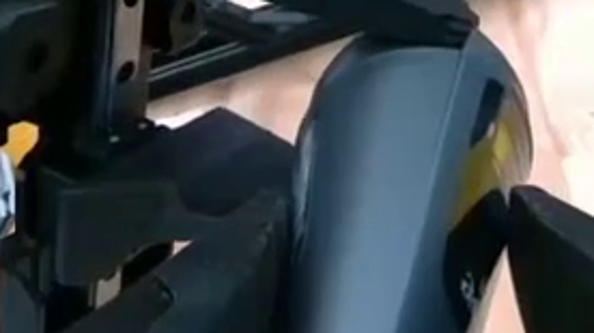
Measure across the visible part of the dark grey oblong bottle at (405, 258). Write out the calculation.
Physical size ≈ 3.0 cm
Edges: (296, 246), (493, 269)
Size in pixels = √((493 − 296)² + (269 − 246)²) = 198 px
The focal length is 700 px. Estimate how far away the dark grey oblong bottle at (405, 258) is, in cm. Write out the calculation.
Depth = focal length × physical size / size in pixels = 700 × 3.0 / 198 = 10.6 cm
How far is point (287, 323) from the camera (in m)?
0.093
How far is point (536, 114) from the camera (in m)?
0.423
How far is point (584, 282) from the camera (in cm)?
7.9
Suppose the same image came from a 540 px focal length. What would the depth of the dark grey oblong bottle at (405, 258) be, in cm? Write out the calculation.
Depth = focal length × physical size / size in pixels = 540 × 3.0 / 198 = 8.2 cm
